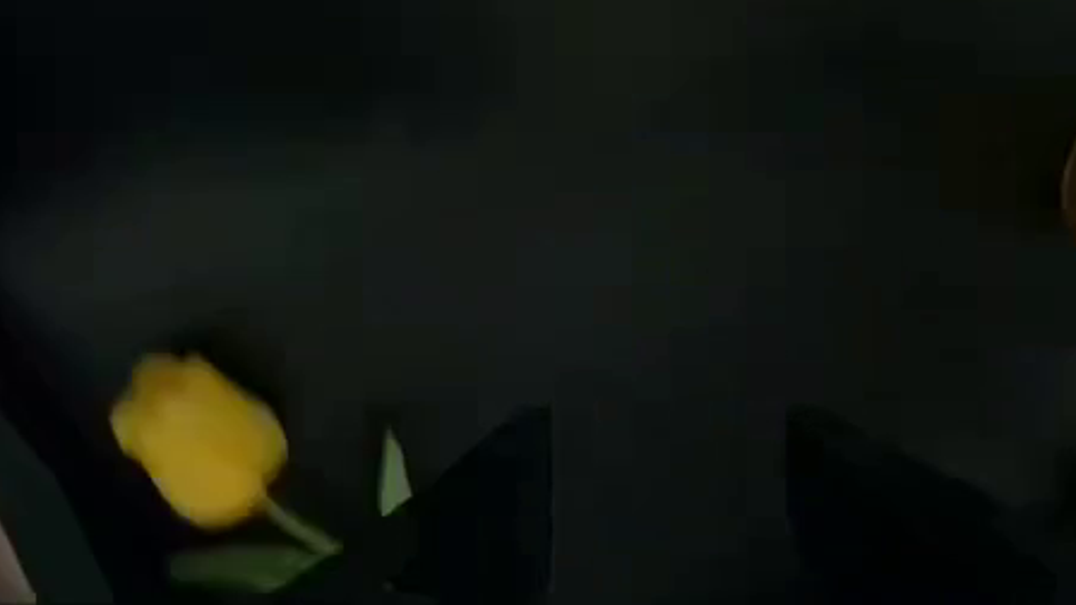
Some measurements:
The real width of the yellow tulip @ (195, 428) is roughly 0.038 m.
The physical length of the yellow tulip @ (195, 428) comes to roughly 0.054 m.
